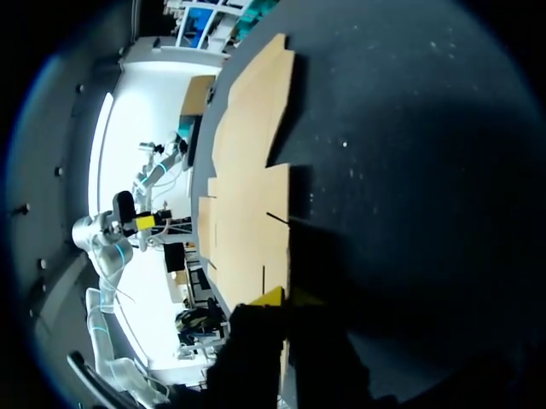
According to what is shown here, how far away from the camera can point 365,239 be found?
81 millimetres

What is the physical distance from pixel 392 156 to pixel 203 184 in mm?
466

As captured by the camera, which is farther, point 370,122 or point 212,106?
point 212,106

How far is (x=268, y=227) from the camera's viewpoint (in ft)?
0.47

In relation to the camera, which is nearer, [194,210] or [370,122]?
[370,122]

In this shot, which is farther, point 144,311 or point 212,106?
point 144,311

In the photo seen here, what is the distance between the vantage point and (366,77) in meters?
0.07

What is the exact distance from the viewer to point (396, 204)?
67mm

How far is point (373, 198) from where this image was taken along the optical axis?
0.08 m

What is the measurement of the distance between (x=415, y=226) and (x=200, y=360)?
4.80 m

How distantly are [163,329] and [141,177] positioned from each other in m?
3.54

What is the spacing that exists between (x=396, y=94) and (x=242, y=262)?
20.1cm

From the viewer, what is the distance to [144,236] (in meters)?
1.27

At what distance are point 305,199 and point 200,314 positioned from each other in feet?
10.56

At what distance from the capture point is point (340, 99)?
0.09 metres

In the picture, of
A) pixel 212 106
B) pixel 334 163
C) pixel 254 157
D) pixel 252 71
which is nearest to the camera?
pixel 334 163

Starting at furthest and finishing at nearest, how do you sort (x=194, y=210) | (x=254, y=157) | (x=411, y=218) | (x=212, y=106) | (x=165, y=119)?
(x=165, y=119) > (x=194, y=210) > (x=212, y=106) > (x=254, y=157) > (x=411, y=218)

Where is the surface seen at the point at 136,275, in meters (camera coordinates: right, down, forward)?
(-2.732, 1.043, 2.307)

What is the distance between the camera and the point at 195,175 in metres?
0.59

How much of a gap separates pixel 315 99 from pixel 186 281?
322.3 cm

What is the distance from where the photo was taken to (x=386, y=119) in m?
0.07

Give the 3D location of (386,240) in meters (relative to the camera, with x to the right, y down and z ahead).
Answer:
(0.046, 0.010, 0.071)

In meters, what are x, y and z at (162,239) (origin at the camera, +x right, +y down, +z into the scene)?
(-1.270, 0.208, 1.518)
